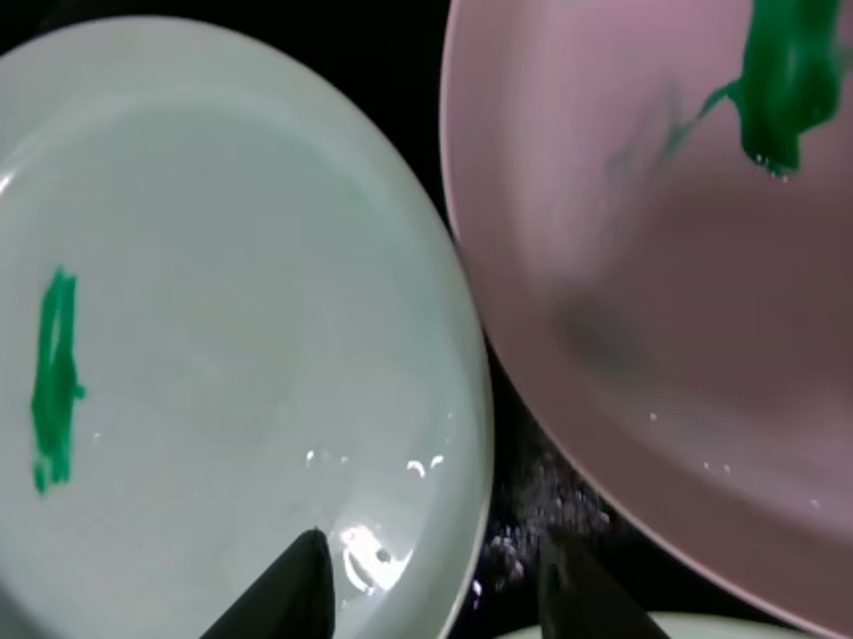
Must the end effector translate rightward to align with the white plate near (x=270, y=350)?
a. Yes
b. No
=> b.
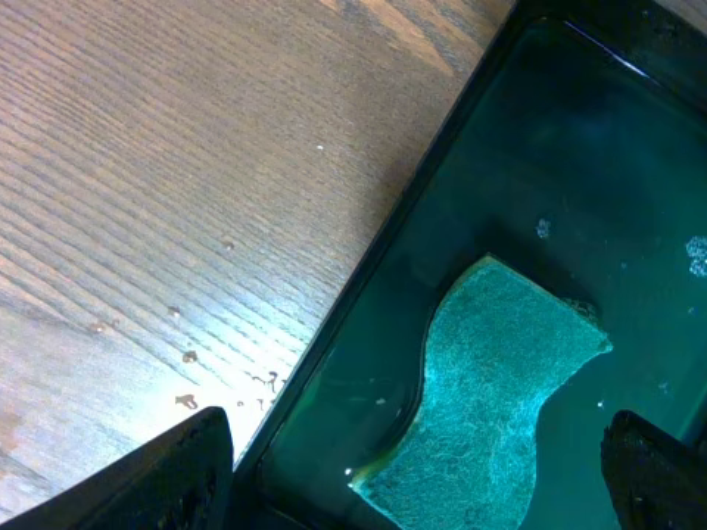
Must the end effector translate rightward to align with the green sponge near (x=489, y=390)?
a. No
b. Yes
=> b.
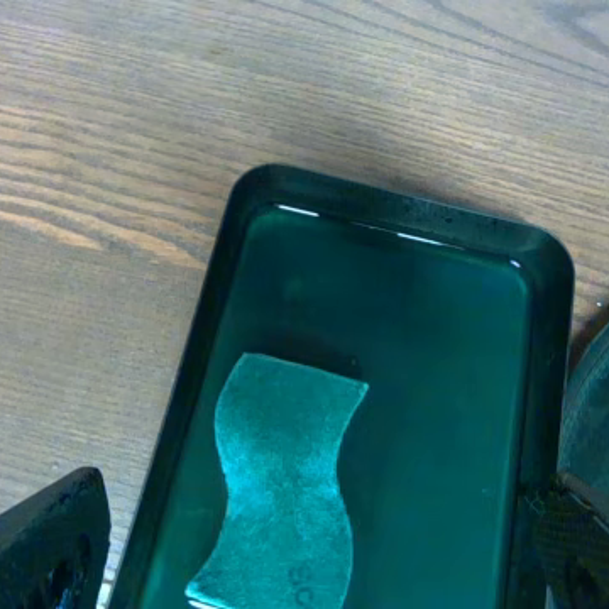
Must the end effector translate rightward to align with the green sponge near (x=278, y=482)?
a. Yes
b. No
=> b.
